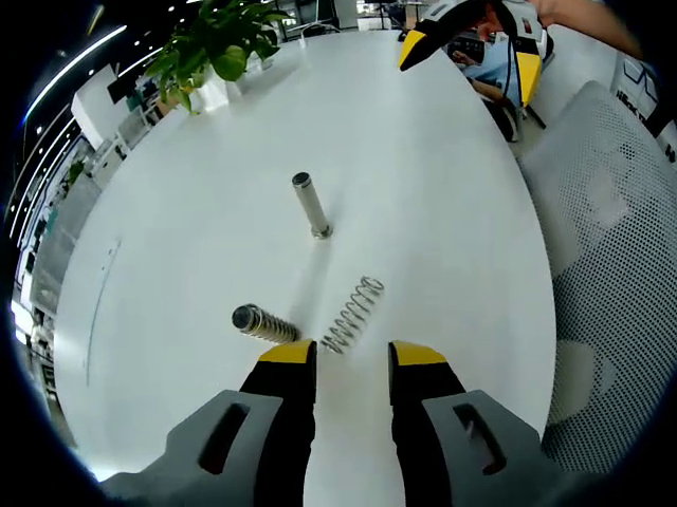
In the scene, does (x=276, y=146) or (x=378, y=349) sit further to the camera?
(x=276, y=146)

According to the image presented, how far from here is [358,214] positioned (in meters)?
0.179

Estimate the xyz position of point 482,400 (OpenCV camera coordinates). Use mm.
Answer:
(46, 52, 52)

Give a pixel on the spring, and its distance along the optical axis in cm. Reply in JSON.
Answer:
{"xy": [351, 315], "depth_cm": 14.0}

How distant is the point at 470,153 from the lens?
0.202 meters

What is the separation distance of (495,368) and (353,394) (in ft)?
0.307

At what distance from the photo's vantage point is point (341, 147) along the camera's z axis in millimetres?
228

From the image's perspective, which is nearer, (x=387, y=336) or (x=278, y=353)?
(x=278, y=353)

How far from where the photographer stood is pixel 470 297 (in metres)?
0.134

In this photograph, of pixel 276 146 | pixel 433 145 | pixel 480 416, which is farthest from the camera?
pixel 276 146

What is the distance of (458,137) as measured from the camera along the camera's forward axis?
218mm

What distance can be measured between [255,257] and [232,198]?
0.089 metres

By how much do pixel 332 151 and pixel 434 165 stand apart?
0.107 m

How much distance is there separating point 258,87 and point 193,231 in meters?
0.457

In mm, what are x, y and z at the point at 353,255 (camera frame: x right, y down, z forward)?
(4, 5, 162)

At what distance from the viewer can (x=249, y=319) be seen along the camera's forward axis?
0.285 feet

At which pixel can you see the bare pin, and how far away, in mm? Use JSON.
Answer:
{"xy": [311, 205], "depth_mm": 141}

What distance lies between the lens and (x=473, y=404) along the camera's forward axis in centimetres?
5.2

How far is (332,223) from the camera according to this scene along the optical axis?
178mm
